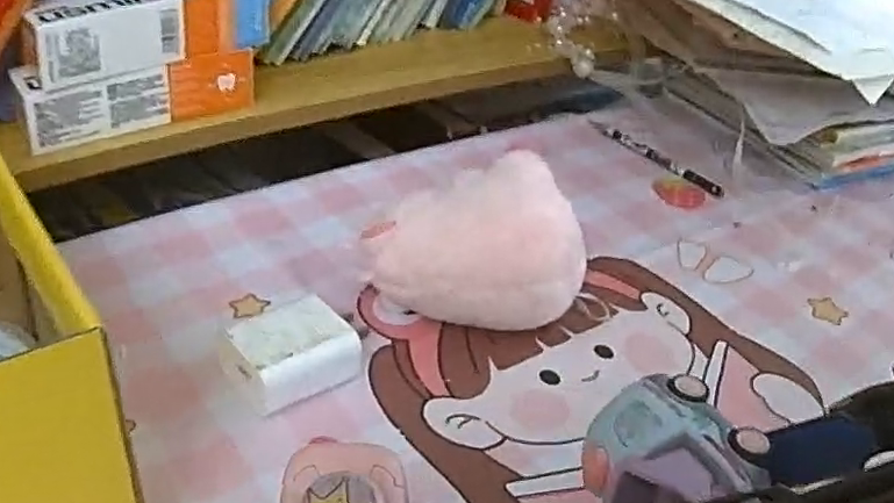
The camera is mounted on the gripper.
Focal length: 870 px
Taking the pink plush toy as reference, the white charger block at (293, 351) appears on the left side in the photo.
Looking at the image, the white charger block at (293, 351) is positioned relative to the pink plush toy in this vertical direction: down.
